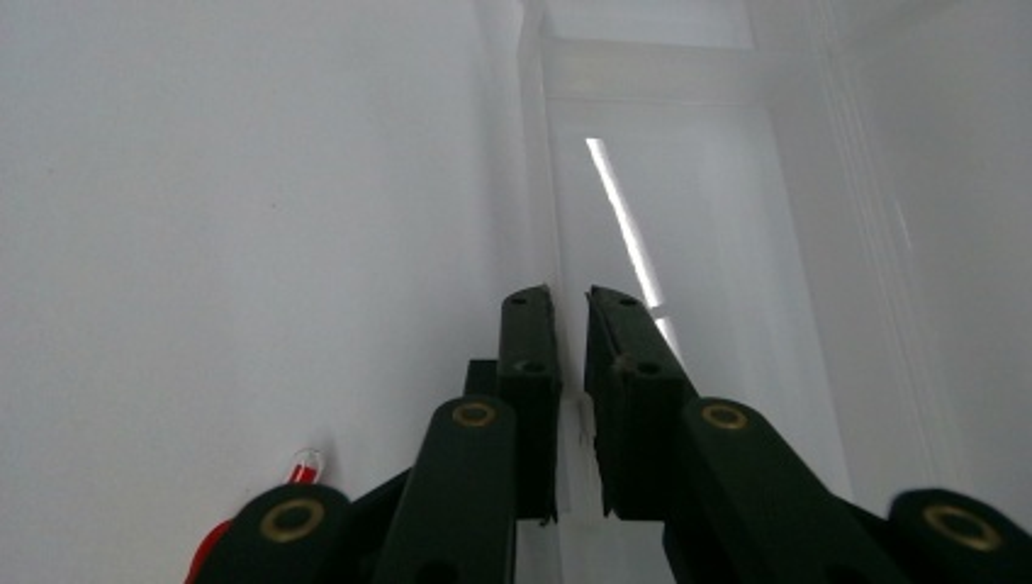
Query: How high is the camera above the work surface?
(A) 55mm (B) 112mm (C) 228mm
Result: B
